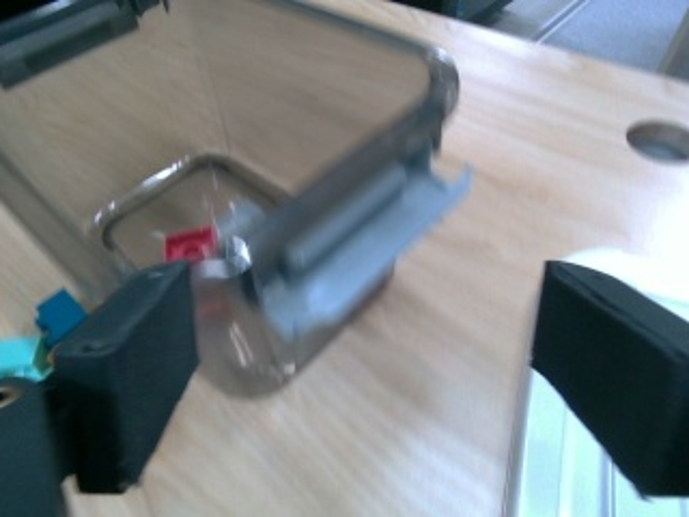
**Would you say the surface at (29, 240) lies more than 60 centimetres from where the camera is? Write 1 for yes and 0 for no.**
0

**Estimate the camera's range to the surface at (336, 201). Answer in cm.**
16 centimetres

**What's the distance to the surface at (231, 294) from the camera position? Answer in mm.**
139 millimetres

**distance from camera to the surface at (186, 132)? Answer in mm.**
359 millimetres

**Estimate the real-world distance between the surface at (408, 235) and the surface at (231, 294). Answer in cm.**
6 centimetres

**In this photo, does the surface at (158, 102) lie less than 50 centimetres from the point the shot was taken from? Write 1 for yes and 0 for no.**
1

